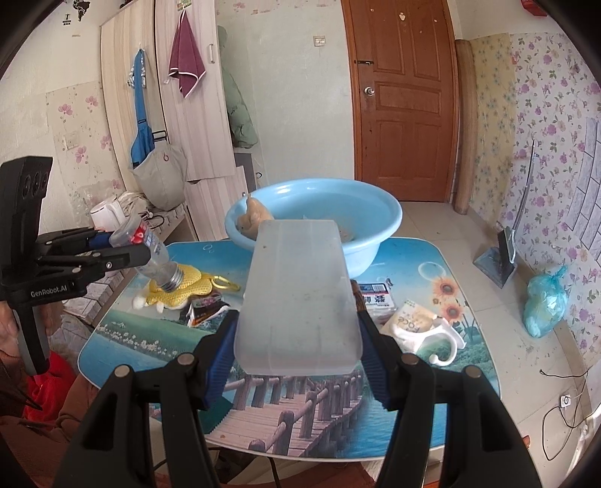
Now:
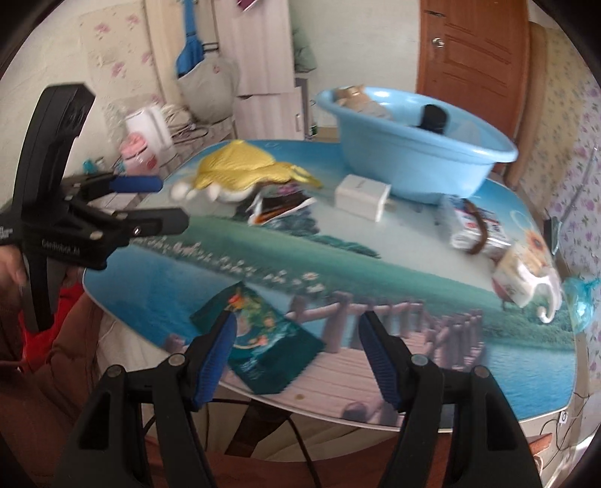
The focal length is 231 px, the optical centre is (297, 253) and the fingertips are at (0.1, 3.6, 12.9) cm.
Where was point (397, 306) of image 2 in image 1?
[285, 377]
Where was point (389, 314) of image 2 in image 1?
[279, 383]
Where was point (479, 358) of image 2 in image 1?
[357, 408]
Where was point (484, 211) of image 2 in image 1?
[372, 285]
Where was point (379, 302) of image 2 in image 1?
[272, 376]
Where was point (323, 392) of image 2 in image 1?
[236, 433]
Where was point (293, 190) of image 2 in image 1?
[213, 300]
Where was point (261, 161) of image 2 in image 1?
[190, 279]
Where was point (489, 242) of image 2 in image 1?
[371, 313]
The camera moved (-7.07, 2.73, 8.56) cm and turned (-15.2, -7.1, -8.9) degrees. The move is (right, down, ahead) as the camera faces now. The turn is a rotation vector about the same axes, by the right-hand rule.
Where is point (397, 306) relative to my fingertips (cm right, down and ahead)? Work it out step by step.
Match in image 1: (285, 377)
Lens distortion: too large to triangulate
Depth by eye ≈ 15.2 cm
Right of the camera ≈ 7.2 cm
Down from the camera ≈ 3.8 cm
From the fingertips = (right, down, depth) - fingertips = (7.2, 3.8, 15.2) - (0.1, 3.6, 12.9) = (7.1, 0.2, 2.3) cm
If I closed now, would that point be between the fingertips? no
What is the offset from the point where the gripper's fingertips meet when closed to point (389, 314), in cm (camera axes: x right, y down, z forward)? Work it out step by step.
Match in image 1: (279, 383)
Lens distortion: too large to triangulate
Depth by eye ≈ 14.8 cm
Right of the camera ≈ 6.4 cm
Down from the camera ≈ 4.2 cm
From the fingertips = (right, down, depth) - fingertips = (6.4, 4.2, 14.8) - (0.1, 3.6, 12.9) = (6.3, 0.6, 1.9) cm
If I closed now, would that point be between the fingertips? no
